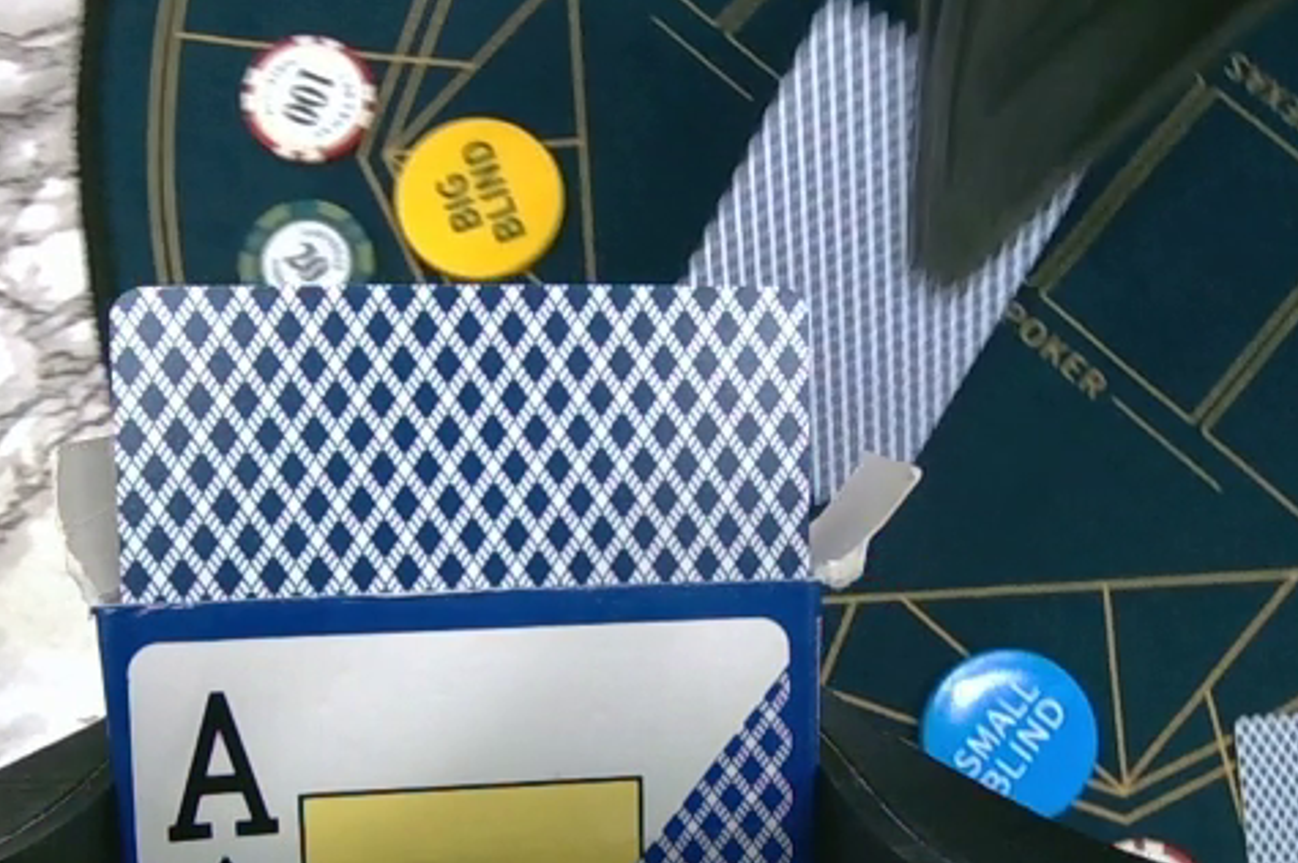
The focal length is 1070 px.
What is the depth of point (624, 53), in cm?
33.2
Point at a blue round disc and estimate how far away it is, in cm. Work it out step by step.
Location: (1006, 719)
Edges: (941, 685), (1095, 762)
Span in the image = √((1095 − 941)² + (762 − 685)²) = 172 px
Real span ≈ 4.8 cm
Depth = focal length × real span / span in the image = 1070 × 4.8 / 172 = 29.9 cm
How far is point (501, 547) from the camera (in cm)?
9.5
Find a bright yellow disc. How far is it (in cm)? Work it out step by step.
Location: (476, 189)
Edges: (397, 199), (564, 199)
Span in the image = 564 − 397 = 167 px
Real span ≈ 5.1 cm
Depth = focal length × real span / span in the image = 1070 × 5.1 / 167 = 32.7 cm
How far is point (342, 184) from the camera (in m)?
0.328
